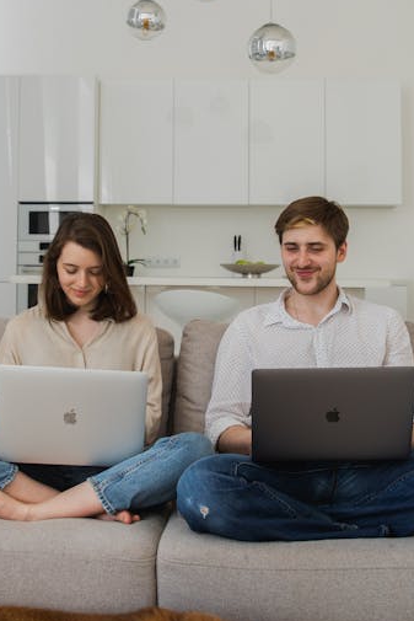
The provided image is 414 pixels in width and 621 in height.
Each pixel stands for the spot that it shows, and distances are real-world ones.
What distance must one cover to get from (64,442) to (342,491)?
654mm

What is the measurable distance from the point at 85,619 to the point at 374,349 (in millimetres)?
1116

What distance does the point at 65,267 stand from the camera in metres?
2.47

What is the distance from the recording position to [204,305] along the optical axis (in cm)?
490

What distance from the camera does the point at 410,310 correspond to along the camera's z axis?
6.59m

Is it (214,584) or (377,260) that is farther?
(377,260)

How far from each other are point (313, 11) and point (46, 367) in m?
5.04

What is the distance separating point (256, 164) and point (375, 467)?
429cm

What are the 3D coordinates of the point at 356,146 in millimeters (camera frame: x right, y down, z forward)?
(1008, -1105, 6247)

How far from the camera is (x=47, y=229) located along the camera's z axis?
20.1 ft

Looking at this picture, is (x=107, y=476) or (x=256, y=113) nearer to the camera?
(x=107, y=476)

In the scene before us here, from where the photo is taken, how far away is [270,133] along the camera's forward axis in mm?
6256

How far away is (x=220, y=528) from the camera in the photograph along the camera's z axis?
198 cm

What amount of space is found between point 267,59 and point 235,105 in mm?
1370

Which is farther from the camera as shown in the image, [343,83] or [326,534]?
[343,83]

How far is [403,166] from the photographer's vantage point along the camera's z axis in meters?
6.52

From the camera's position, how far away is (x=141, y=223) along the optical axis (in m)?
6.46

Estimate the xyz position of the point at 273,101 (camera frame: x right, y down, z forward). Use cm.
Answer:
(45, -142, 625)

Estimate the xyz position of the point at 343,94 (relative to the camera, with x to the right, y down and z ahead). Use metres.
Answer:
(0.92, -1.46, 6.23)

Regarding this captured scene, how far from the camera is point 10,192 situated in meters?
6.13

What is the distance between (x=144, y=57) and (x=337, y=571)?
522cm
